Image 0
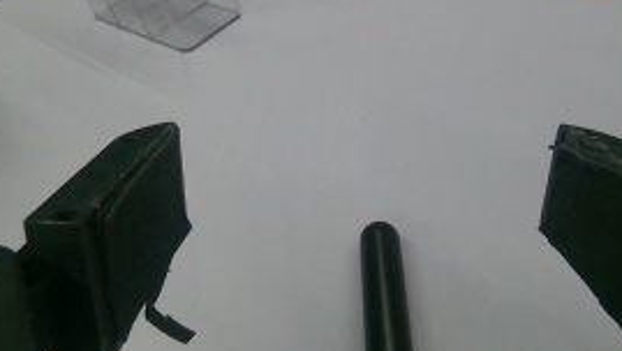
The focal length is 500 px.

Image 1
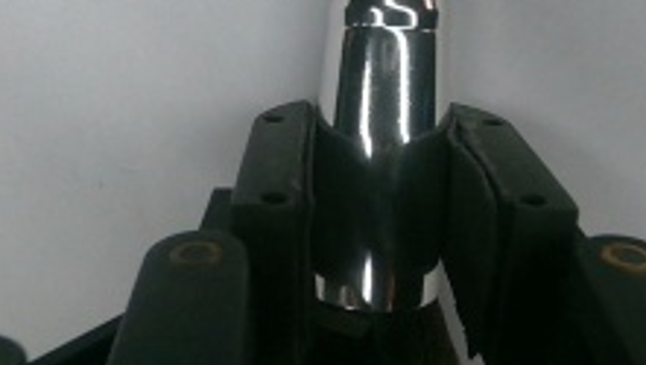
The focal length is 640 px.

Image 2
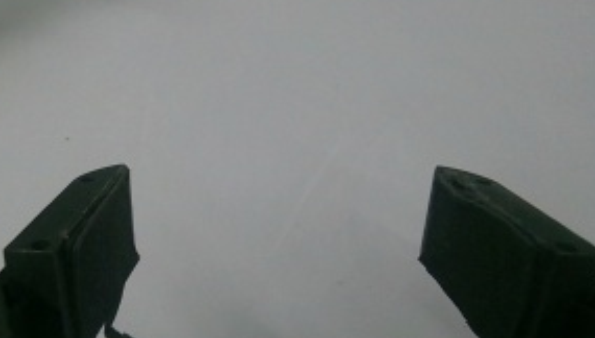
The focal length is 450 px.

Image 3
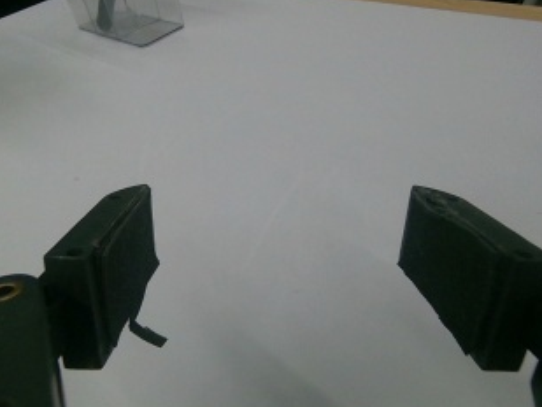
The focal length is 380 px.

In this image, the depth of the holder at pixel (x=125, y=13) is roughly 35 cm.
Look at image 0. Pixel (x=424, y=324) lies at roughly 19 cm from the camera.
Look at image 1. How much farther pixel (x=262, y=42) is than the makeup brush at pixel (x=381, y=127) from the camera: 2 cm.
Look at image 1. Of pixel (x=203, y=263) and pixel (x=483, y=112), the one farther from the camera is pixel (x=483, y=112).
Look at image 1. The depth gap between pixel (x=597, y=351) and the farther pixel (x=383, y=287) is 2 cm.
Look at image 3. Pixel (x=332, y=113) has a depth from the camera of 26 cm.
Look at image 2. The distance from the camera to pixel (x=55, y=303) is 7 cm.
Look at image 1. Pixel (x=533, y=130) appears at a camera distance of 11 cm.
